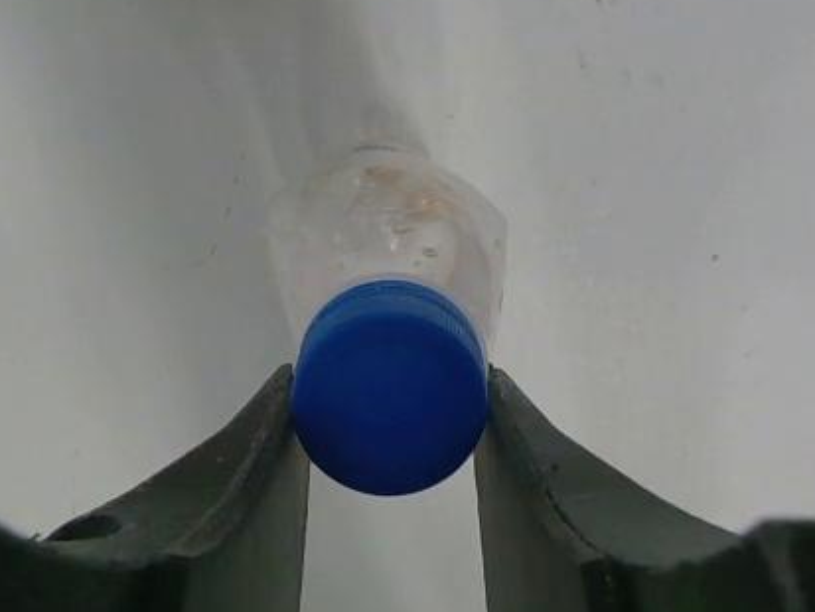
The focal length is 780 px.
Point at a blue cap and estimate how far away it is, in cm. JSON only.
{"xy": [387, 403], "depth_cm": 11.8}
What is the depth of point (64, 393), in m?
0.38
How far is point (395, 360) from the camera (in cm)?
11.6
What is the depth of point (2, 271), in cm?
36.7
